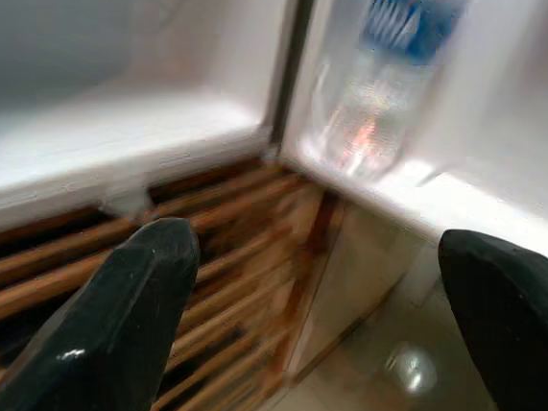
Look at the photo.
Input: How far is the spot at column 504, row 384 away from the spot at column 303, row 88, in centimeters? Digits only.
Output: 36.0
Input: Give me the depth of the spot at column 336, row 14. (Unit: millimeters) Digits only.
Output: 340
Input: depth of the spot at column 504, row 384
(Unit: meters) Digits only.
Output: 0.073
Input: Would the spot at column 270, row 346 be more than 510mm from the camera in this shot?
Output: yes
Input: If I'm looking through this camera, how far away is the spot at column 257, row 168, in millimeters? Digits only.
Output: 461
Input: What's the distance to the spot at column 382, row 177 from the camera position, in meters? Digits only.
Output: 0.352
